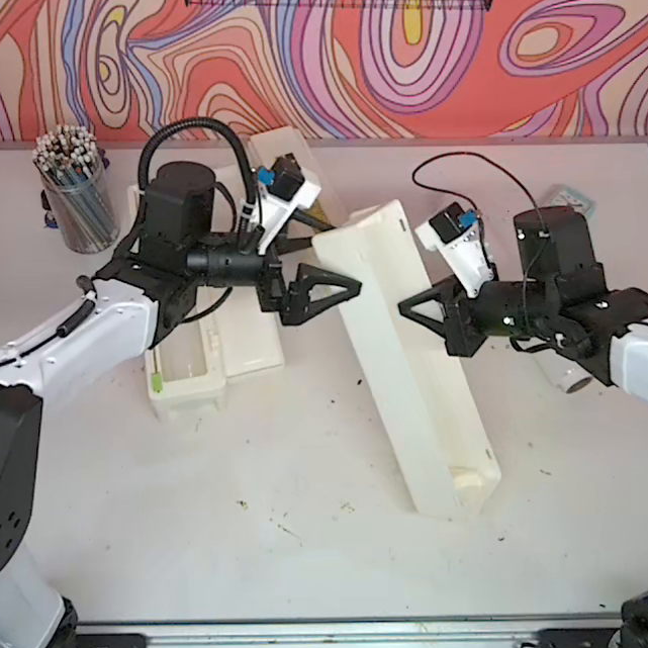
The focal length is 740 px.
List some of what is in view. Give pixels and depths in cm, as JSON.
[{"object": "cup of pencils", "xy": [70, 163], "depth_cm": 95.4}]
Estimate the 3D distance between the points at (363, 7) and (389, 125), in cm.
22.9
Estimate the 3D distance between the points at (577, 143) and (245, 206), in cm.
77.5
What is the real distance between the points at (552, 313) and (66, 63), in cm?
81.4
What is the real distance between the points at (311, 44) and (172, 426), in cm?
58.8
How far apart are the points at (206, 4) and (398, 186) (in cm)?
49.0
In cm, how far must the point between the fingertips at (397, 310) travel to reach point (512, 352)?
13.6
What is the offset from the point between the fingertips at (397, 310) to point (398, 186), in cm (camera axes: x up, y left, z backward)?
13.7, 1.3, 9.3
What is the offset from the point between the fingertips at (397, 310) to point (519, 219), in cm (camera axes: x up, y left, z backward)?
10.4, -9.6, 12.9
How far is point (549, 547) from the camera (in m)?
0.841
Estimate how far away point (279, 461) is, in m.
0.897
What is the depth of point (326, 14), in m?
1.094
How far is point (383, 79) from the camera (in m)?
1.179
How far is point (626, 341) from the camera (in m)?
0.596
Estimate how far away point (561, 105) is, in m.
1.220
